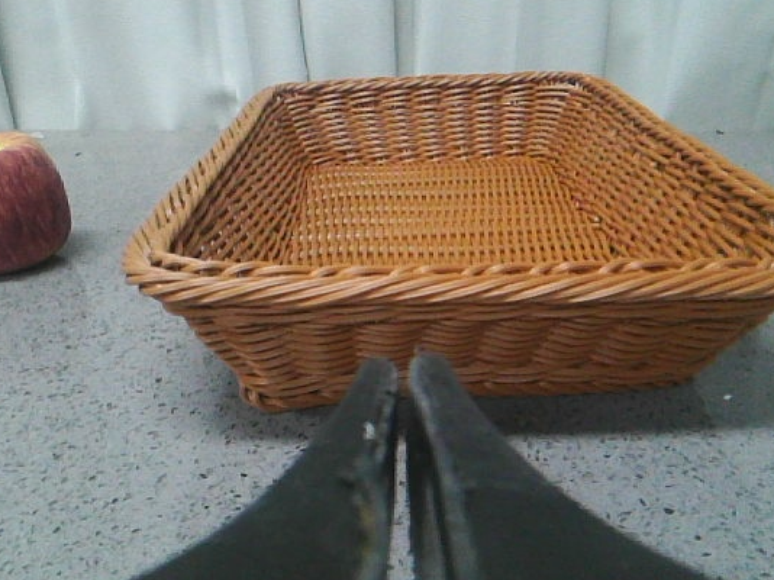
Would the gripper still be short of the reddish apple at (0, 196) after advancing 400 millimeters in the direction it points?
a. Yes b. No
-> b
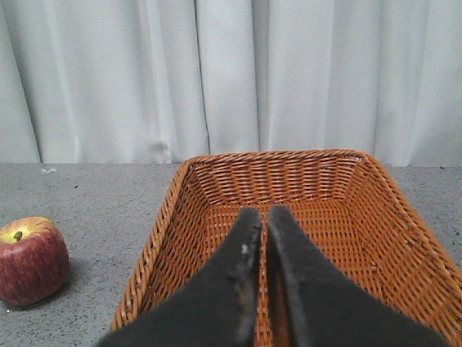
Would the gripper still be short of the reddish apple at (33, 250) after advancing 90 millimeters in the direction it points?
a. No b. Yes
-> b
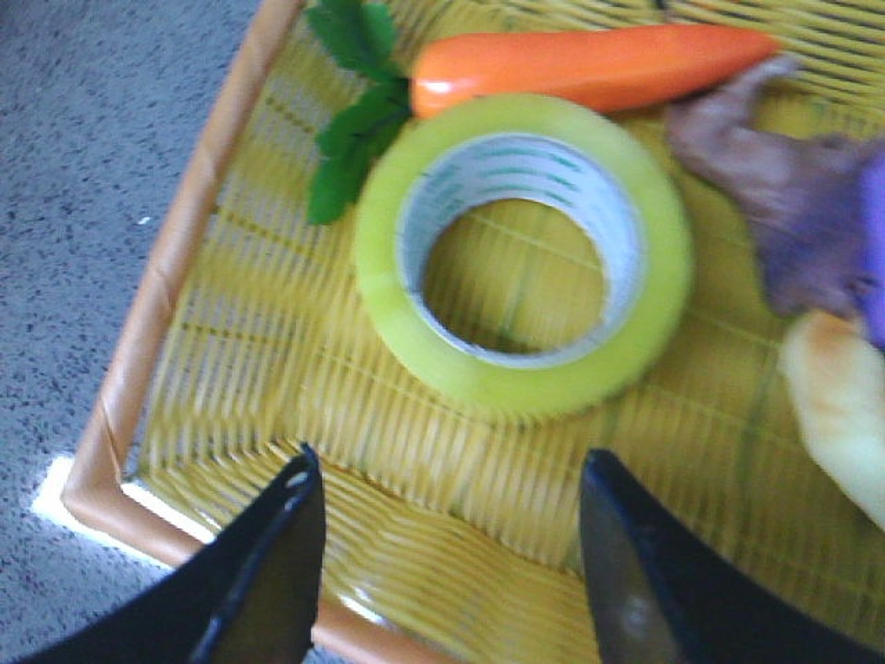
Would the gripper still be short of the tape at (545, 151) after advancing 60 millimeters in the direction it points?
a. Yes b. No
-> a
